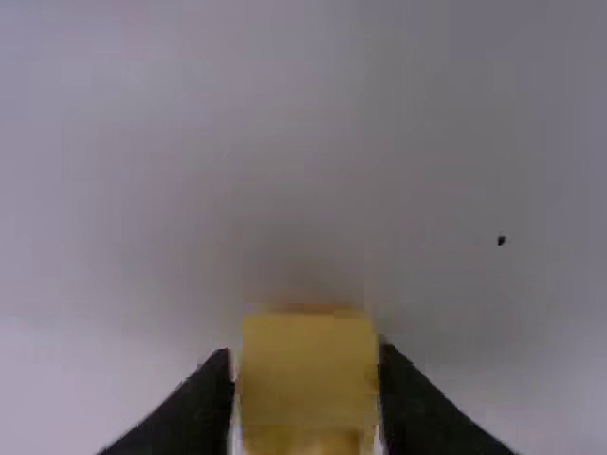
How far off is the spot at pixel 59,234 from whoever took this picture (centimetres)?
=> ~10.0 cm
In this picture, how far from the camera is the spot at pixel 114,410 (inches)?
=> ~5.7 in
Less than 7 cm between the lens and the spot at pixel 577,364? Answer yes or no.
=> no
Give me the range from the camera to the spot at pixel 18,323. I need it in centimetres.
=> ~12.6 cm
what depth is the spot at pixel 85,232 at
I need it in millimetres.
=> ~98 mm
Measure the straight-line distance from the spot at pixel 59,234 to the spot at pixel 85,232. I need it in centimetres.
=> ~0.9 cm
